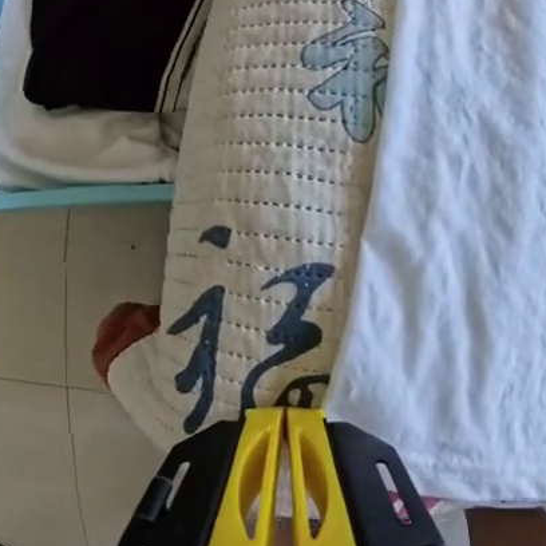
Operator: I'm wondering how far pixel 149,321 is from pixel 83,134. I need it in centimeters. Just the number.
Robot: 19.2
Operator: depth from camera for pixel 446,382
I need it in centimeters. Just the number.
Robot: 11.7
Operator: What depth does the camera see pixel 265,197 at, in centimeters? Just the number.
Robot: 12.8
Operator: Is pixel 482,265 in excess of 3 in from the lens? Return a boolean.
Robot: True
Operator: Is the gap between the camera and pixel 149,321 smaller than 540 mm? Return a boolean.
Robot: True
